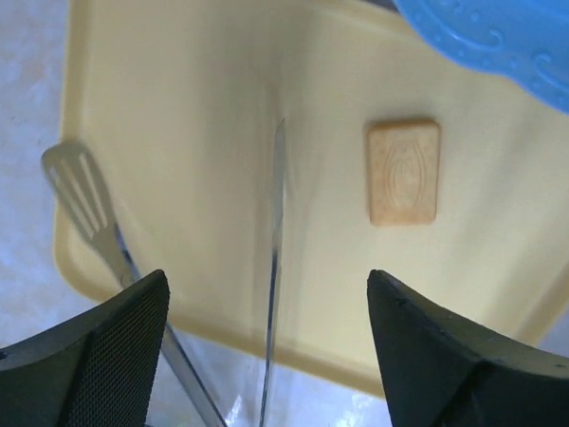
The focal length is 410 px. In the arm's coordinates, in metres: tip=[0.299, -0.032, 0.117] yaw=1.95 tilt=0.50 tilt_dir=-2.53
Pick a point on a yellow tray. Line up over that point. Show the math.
Yellow tray: pixel (172, 114)
Going straight down, the gripper lands at: (289, 197)
Gap right in the picture ≈ -0.066 m
Gap up in the picture ≈ 0.047 m
Picture right, in the arm's axes = (cos(yaw), sin(yaw)) = (cos(1.95), sin(1.95)) = (-0.370, 0.929)
Picture up, in the arm's axes = (-sin(yaw), cos(yaw)) = (-0.929, -0.370)
Move = gap right × picture right + gap up × picture up = -0.066 × (-0.370, 0.929) + 0.047 × (-0.929, -0.370) = (-0.019, -0.079) m
Goal = tip + move = (0.299, -0.032) + (-0.019, -0.079) = (0.280, -0.111) m
Length of the move = √((-0.019)² + (-0.079)²) = 0.081 m
Lined up already (within 0.02 m)? 0.081 ≥ 0.02, so no
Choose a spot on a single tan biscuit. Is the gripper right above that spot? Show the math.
Single tan biscuit: pixel (403, 172)
Going straight down, the gripper lands at: (289, 197)
Gap right in the picture ≈ 0.062 m
Gap up in the picture ≈ 0.020 m
Picture right, in the arm's axes = (cos(yaw), sin(yaw)) = (cos(1.95), sin(1.95)) = (-0.370, 0.929)
Picture up, in the arm's axes = (-sin(yaw), cos(yaw)) = (-0.929, -0.370)
Move = gap right × picture right + gap up × picture up = 0.062 × (-0.370, 0.929) + 0.020 × (-0.929, -0.370) = (-0.042, 0.050) m
Goal = tip + move = (0.299, -0.032) + (-0.042, 0.050) = (0.257, 0.018) m
Length of the move = √((-0.042)² + 0.050²) = 0.065 m
Lined up (within 0.02 m)? 0.065 ≥ 0.02, so no
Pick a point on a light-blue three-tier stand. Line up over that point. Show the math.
Light-blue three-tier stand: pixel (541, 43)
Going straight down, the gripper lands at: (289, 197)
Gap right in the picture ≈ 0.113 m
Gap up in the picture ≈ 0.082 m
Picture right, in the arm's axes = (cos(yaw), sin(yaw)) = (cos(1.95), sin(1.95)) = (-0.370, 0.929)
Picture up, in the arm's axes = (-sin(yaw), cos(yaw)) = (-0.929, -0.370)
Move = gap right × picture right + gap up × picture up = 0.113 × (-0.370, 0.929) + 0.082 × (-0.929, -0.370) = (-0.118, 0.075) m
Goal = tip + move = (0.299, -0.032) + (-0.118, 0.075) = (0.181, 0.043) m
Length of the move = √((-0.118)² + 0.075²) = 0.140 m
Lined up already (within 0.02 m)? 0.140 ≥ 0.02, so no
